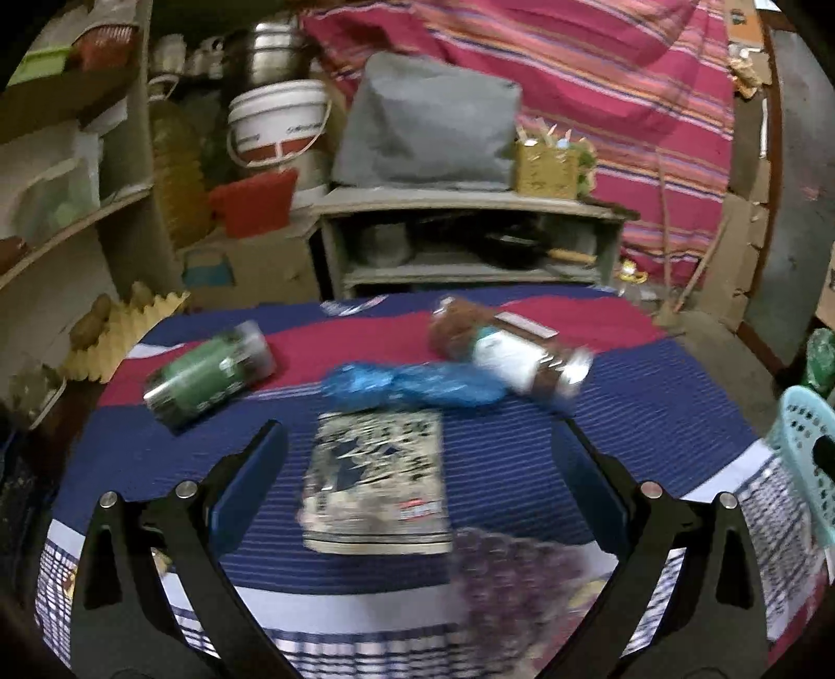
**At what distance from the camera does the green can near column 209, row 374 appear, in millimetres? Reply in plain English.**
The z-distance from the camera to the green can near column 209, row 374 is 239 millimetres.

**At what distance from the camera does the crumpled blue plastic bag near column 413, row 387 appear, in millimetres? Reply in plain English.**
The z-distance from the camera to the crumpled blue plastic bag near column 413, row 387 is 228 millimetres.

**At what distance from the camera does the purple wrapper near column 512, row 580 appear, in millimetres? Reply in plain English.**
The z-distance from the camera to the purple wrapper near column 512, row 580 is 134 millimetres.

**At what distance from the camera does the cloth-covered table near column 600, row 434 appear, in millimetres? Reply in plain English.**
The z-distance from the camera to the cloth-covered table near column 600, row 434 is 220 millimetres.

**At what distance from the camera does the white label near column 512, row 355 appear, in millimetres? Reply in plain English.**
The z-distance from the camera to the white label near column 512, row 355 is 245 millimetres.

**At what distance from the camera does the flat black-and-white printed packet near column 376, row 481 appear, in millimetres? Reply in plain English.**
The z-distance from the camera to the flat black-and-white printed packet near column 376, row 481 is 194 millimetres.

